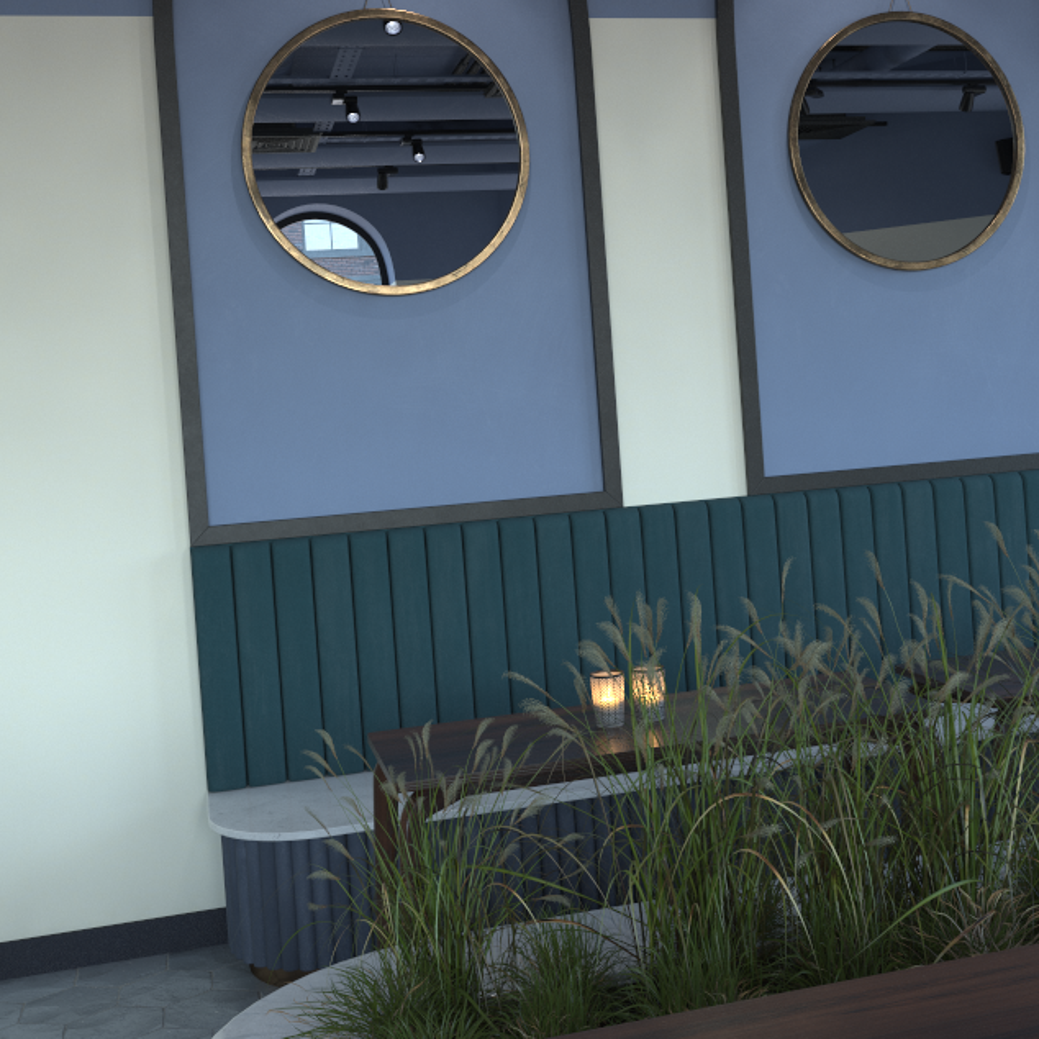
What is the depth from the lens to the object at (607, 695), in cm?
330.2
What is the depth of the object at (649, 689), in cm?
333.4
